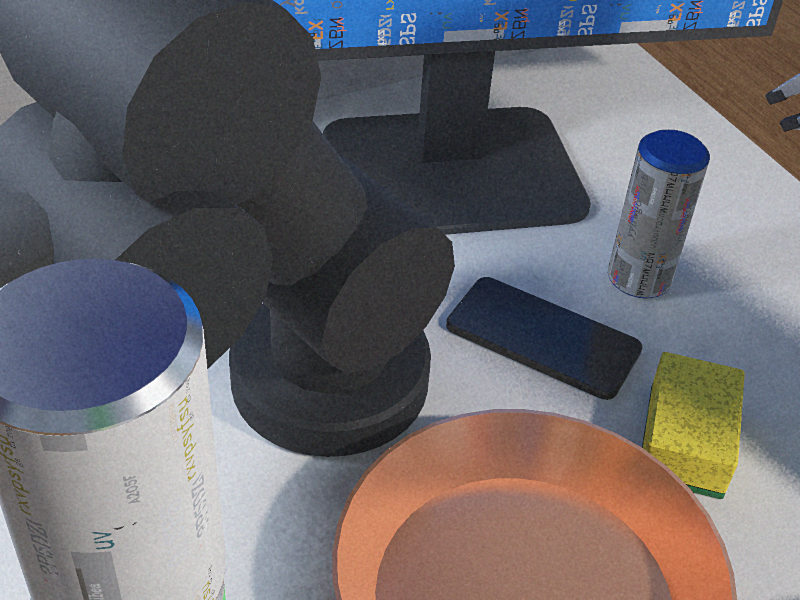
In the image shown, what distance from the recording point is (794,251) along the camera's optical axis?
95.0 centimetres

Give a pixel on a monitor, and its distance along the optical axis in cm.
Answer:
(456,87), 94.7 cm

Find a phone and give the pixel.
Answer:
[545, 337]

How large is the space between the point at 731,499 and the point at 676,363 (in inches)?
4.00

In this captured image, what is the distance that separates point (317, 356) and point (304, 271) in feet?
0.306

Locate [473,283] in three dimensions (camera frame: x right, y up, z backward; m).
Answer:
(0.060, 0.013, -0.899)

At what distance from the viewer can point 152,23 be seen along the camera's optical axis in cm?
47.3

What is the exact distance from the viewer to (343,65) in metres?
1.064

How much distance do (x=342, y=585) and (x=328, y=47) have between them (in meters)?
0.440

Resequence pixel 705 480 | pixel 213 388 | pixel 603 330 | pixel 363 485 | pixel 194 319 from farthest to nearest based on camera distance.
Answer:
pixel 603 330 → pixel 213 388 → pixel 705 480 → pixel 363 485 → pixel 194 319

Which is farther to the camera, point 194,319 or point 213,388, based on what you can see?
point 213,388

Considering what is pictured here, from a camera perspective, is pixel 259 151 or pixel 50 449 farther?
pixel 259 151

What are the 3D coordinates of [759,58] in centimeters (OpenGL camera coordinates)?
(90.9, 61.1, -279.9)

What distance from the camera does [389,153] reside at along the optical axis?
100.4 cm

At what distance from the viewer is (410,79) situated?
1113 mm

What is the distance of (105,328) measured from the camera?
302mm

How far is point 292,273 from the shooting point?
2.168 ft

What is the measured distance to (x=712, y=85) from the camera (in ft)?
8.843

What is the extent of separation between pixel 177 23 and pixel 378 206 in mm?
232
